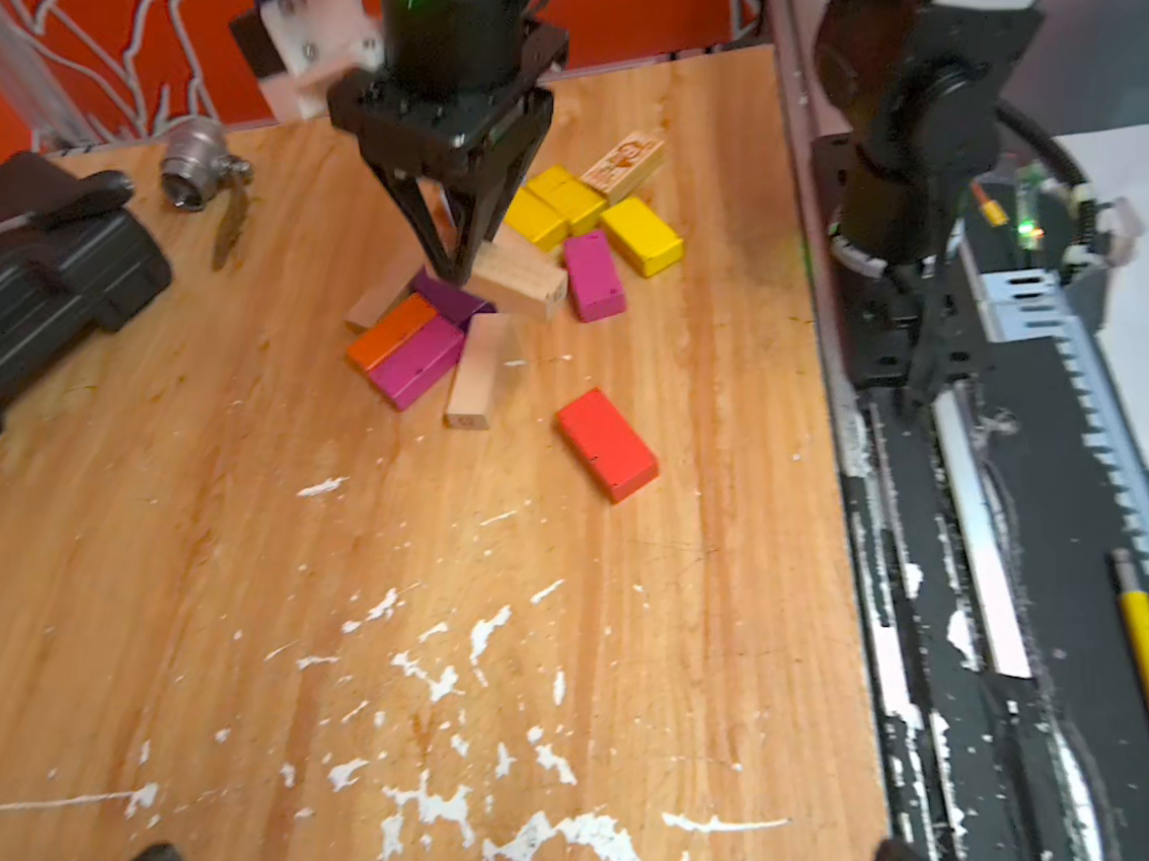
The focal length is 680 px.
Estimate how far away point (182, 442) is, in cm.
46.0
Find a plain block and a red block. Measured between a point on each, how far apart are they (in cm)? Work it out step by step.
Plain block: at (590, 259), depth ≈ 44.6 cm
Red block: at (624, 466), depth ≈ 36.5 cm
Gap across the image ≈ 12.9 cm
Depth gap = 44.6 - 36.5 = 8.1 cm
Straight-line distance = √(gap across the image² + depth gap²) = √(12.9² + 8.1²) = 15.2 cm
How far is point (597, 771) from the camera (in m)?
0.306
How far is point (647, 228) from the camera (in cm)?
45.0
